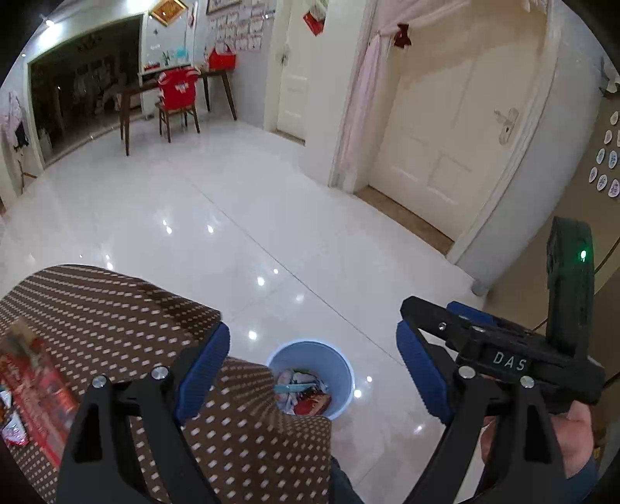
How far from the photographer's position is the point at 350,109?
1.259 m

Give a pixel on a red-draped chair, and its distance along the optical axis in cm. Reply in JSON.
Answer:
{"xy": [178, 93], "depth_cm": 173.9}

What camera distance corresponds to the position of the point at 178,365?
7.4cm

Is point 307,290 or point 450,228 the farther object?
point 450,228

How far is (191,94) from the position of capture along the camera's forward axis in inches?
73.08

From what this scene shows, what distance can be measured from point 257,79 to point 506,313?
2.998m

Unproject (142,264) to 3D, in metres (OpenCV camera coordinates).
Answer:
(-0.896, 0.021, 1.033)

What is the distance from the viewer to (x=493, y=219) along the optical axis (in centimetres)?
106.1

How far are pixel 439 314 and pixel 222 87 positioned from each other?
3.592 meters

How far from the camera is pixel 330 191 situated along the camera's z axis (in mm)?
1688

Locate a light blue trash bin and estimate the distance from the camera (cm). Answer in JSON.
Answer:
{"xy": [341, 372], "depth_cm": 64.1}

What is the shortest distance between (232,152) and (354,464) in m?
2.339

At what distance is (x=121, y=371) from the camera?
129 mm

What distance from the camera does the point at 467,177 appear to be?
1244 millimetres

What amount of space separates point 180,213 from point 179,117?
7.297ft

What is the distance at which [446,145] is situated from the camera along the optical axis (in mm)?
1230

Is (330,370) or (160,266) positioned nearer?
(330,370)

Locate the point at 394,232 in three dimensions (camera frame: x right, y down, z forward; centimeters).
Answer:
(53.1, -18.1, 148.3)

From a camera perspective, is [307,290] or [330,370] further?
[307,290]
